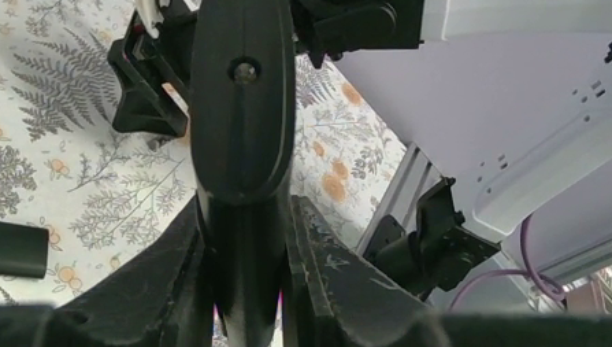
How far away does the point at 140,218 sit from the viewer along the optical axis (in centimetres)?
50.2

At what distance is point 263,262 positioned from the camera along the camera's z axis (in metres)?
0.098

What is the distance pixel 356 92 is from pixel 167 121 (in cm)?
47.0

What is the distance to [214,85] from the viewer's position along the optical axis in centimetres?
8.2

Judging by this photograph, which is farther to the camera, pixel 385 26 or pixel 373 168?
pixel 373 168

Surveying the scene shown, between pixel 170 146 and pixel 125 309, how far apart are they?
0.509 metres

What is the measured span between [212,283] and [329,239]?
2.5 cm

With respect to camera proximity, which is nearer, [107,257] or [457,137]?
[107,257]

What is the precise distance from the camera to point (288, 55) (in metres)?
0.084

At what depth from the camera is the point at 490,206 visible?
0.560m

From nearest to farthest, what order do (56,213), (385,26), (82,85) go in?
(385,26) < (56,213) < (82,85)

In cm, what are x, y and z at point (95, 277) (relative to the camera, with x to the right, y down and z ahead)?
(-16.1, 7.9, 44.4)

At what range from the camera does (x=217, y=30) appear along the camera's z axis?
0.083m

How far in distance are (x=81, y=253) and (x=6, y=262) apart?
62 millimetres

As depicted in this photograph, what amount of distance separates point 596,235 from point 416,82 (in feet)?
1.105

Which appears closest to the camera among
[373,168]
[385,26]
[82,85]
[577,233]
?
[385,26]

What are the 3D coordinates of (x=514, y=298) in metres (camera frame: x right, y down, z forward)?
(0.286, 0.171, 0.848)

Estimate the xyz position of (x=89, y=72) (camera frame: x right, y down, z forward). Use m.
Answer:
(-0.208, -0.097, 0.545)

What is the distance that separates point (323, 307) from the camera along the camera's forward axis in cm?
7.9

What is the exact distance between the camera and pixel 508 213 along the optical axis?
1.844ft

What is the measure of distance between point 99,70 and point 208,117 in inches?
20.35

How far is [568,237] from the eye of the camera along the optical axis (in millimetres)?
899

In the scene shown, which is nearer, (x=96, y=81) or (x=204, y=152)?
(x=204, y=152)
